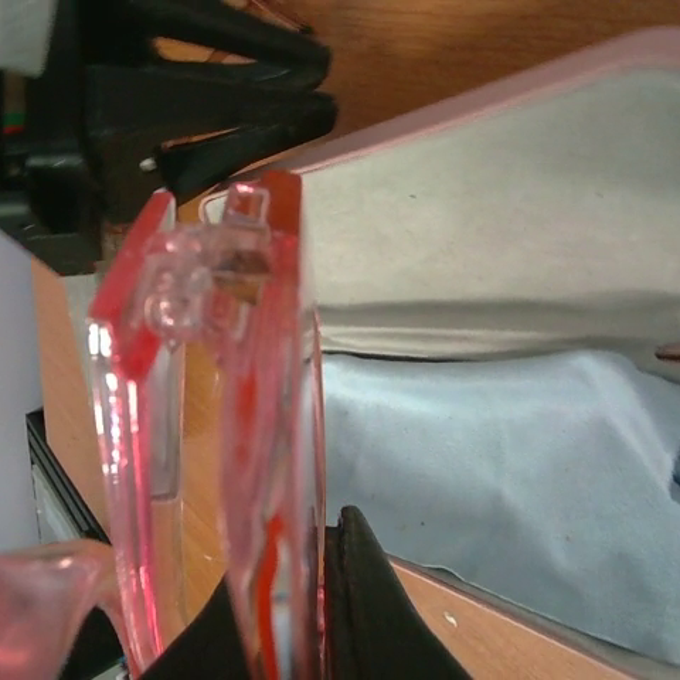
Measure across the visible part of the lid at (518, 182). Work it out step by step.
Actual span ≈ 7.6 cm
Edge pixels: (517, 76), (521, 352)
Span in the image = √((521 − 517)² + (352 − 76)²) = 276 px
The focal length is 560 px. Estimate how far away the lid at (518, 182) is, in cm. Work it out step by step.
Depth = focal length × actual span ÷ span in the image = 560 × 7.6 ÷ 276 = 15.4 cm
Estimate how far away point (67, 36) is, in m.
0.143
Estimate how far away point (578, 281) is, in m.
0.148
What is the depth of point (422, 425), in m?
0.193
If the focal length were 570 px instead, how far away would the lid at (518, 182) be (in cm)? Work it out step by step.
Depth = focal length × actual span ÷ span in the image = 570 × 7.6 ÷ 276 = 15.7 cm
